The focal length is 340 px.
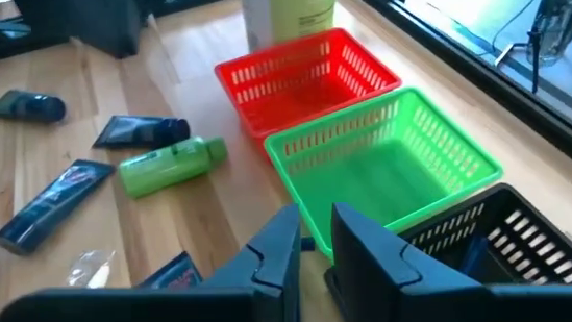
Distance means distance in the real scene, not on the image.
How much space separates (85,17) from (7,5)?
0.543 metres

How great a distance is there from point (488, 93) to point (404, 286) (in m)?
0.391

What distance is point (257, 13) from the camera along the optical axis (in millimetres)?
350

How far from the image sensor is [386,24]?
0.477 meters

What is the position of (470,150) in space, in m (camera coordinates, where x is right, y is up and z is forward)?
(0.147, 0.008, 0.268)

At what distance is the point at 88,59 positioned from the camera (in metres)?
0.449

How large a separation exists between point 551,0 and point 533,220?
4.959ft

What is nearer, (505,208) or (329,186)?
(505,208)

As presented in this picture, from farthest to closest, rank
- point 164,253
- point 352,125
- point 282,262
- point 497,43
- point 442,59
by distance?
point 497,43
point 442,59
point 352,125
point 164,253
point 282,262

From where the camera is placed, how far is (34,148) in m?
0.354

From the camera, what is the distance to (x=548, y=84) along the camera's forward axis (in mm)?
1549

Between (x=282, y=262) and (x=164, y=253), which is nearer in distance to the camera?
(x=282, y=262)

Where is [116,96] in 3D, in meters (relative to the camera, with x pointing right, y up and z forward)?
(-0.201, 0.077, 0.401)

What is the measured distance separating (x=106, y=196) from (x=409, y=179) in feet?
0.915

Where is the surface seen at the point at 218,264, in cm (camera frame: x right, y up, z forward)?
(-5.3, -8.1, 26.9)

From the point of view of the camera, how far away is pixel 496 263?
0.256 m

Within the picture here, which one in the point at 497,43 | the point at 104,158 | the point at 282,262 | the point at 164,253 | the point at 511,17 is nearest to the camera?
the point at 282,262

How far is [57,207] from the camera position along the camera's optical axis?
288 mm

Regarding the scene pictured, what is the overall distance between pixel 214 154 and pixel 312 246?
124 mm

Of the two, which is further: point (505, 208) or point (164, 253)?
point (164, 253)

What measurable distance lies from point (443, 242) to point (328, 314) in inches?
3.97

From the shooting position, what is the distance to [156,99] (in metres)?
0.394

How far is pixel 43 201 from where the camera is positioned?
0.287 m
